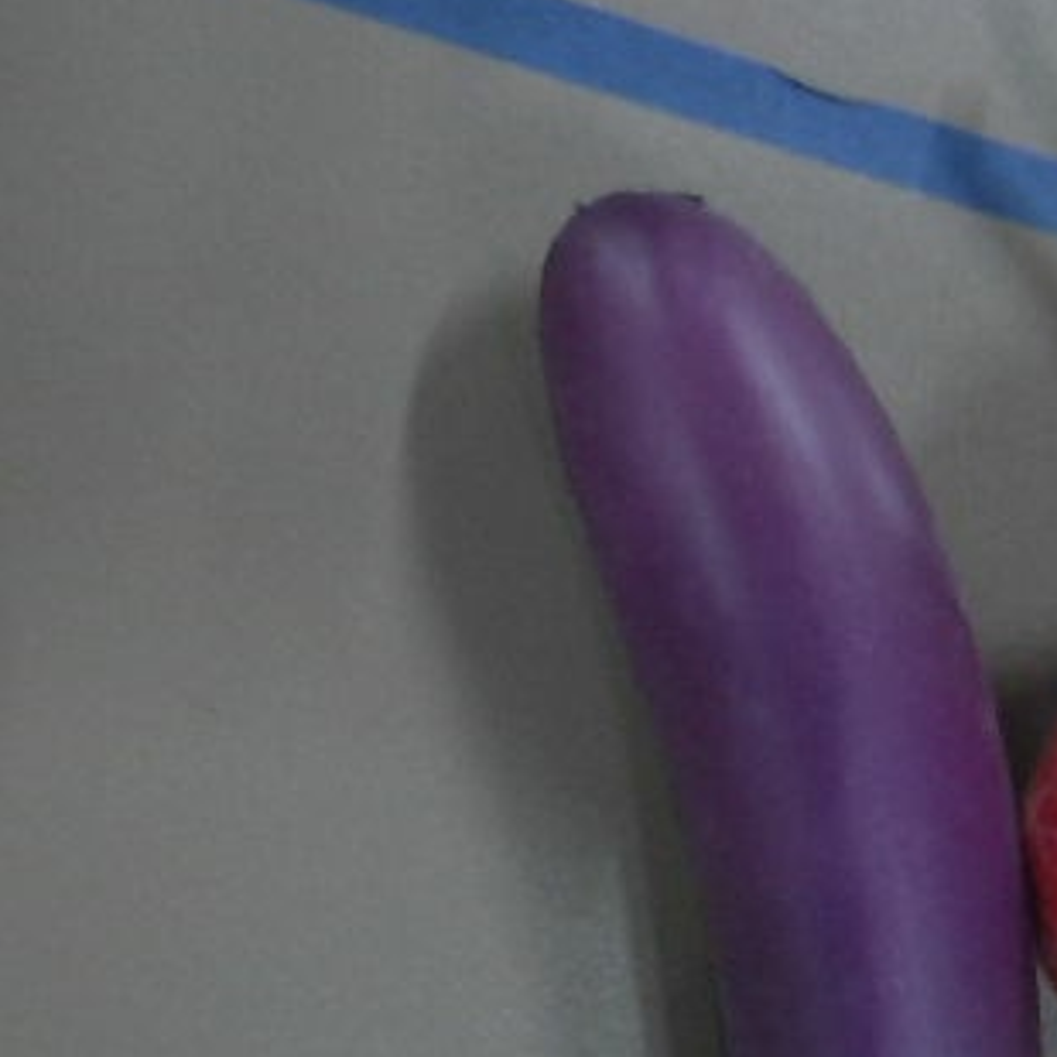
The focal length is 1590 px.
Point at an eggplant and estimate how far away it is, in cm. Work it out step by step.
Pixel: (774, 572)
Endpoints: (683, 824), (1003, 754)
Size in pixels = √((1003 - 683)² + (824 - 754)²) = 328 px
True size ≈ 4.0 cm
Depth = focal length · true size / size in pixels = 1590 · 4.0 / 328 = 19.4 cm
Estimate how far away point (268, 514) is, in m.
0.20
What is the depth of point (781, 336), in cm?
18.8
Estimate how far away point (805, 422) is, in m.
0.19
